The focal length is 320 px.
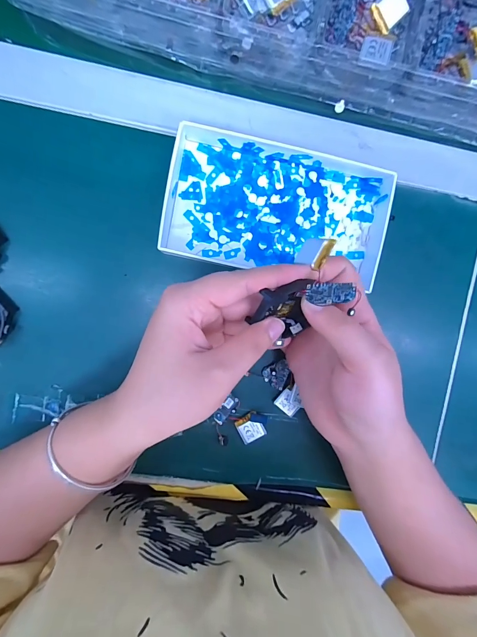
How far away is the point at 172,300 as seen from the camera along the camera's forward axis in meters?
0.180

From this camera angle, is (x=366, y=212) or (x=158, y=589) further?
(x=366, y=212)

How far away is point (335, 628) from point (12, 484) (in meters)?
0.226

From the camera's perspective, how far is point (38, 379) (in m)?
0.271

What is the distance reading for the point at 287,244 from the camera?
0.901ft

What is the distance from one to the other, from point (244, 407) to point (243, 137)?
0.737ft

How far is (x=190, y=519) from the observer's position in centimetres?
25.6

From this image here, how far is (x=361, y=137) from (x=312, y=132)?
4.4cm

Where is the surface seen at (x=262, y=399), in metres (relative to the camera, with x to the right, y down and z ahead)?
(0.022, 0.072, 0.287)

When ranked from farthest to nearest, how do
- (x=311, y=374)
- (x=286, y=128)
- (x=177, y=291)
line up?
(x=286, y=128) > (x=311, y=374) > (x=177, y=291)

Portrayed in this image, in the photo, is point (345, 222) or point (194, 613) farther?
point (345, 222)

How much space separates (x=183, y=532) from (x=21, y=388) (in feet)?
0.578

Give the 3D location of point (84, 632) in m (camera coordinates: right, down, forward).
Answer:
(-0.078, 0.159, 0.163)

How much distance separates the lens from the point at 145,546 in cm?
21.3

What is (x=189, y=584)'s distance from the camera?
19.8 cm

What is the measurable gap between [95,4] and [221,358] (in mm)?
265

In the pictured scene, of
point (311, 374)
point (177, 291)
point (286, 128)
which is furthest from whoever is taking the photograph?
point (286, 128)

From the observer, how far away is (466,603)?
0.224 metres

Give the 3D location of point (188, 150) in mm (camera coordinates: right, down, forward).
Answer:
(-41, -138, 265)

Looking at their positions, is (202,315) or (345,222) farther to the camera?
(345,222)

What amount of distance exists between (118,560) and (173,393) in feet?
0.393

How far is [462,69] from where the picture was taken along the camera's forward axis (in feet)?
0.774

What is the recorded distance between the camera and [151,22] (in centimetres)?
23.3
